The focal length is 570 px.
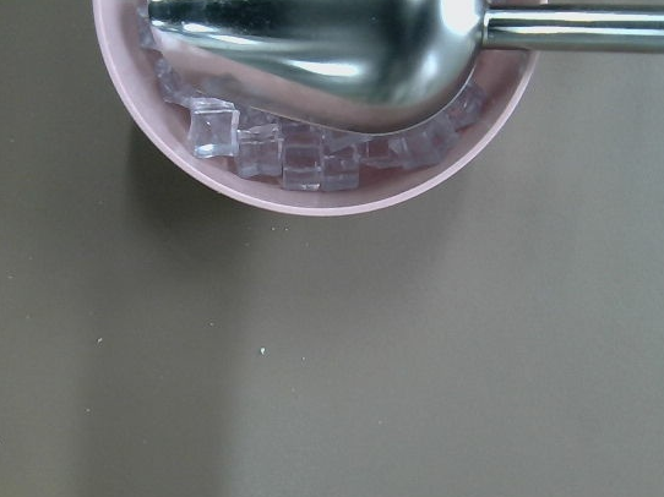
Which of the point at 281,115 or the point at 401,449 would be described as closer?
the point at 281,115

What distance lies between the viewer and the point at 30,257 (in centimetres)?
33.7

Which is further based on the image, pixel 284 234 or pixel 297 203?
pixel 284 234

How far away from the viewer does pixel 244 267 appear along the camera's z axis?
13.52 inches

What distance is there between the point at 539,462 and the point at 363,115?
0.794 feet

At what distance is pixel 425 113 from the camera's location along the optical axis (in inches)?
10.24

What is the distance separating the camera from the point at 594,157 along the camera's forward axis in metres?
0.353

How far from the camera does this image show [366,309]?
347 millimetres

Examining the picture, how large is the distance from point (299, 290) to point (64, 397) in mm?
157

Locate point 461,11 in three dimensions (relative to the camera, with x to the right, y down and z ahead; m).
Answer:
(0.053, -0.098, 0.235)

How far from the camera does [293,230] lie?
1.131ft

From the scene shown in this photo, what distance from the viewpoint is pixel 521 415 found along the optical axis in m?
0.352

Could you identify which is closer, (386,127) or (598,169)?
(386,127)

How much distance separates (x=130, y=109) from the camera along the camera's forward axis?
0.799 feet

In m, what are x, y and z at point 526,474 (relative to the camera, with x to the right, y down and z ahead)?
(0.119, 0.139, 0.352)

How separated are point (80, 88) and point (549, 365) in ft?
1.090

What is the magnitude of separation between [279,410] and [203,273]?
0.096 m

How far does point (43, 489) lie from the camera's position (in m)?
0.337

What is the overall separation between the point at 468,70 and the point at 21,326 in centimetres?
29.1

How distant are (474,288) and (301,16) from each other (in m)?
0.192

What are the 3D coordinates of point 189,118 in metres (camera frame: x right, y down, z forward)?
(-0.073, -0.067, 0.287)
